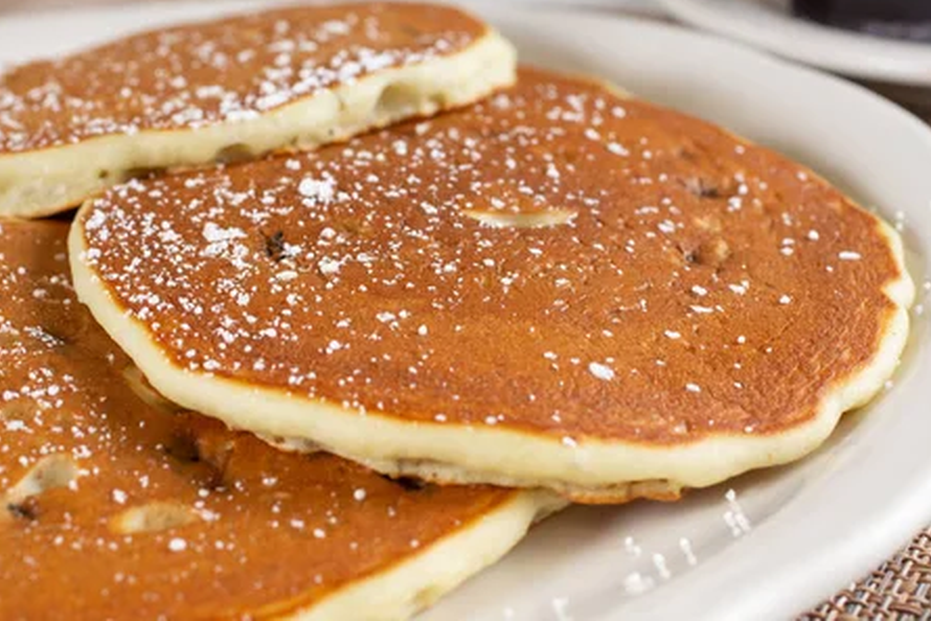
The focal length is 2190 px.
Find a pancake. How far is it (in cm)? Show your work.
Location: (509, 293)
Edge pixels: (76, 281), (904, 312)
Apparent size = √((904 − 76)² + (312 − 281)²) = 829 px
Real size ≈ 12.0 cm
Distance = focal length × real size / apparent size = 2190 × 12.0 / 829 = 31.7 cm
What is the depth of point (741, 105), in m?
0.411
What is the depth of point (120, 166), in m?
0.357
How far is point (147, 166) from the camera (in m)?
0.357
